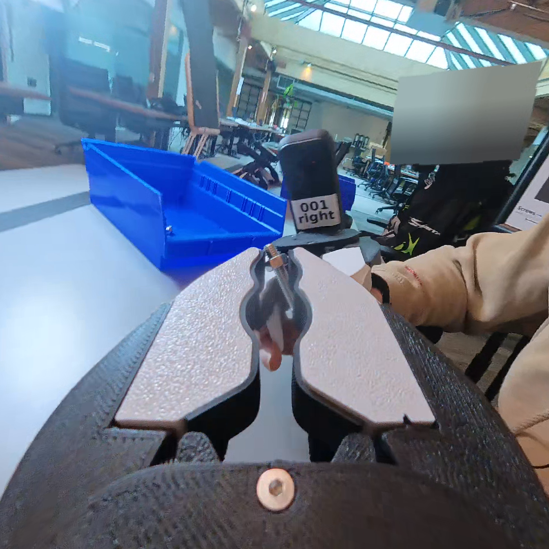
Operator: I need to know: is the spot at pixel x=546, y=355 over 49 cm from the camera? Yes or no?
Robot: no
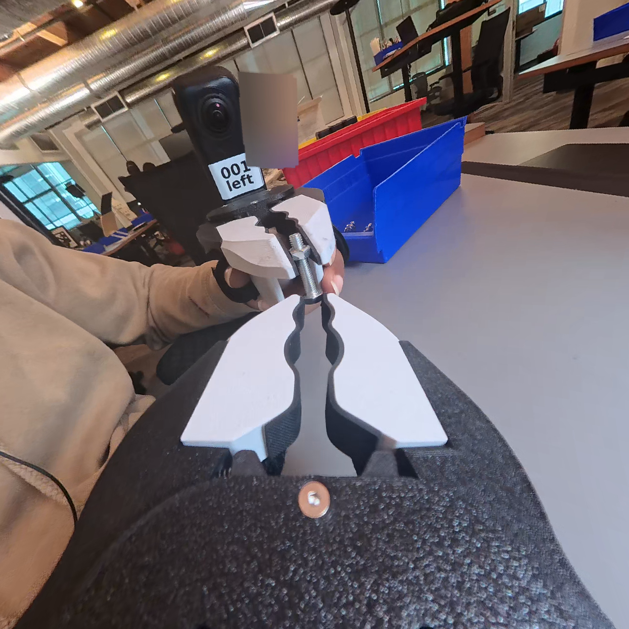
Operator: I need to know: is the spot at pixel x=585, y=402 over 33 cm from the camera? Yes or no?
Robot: no
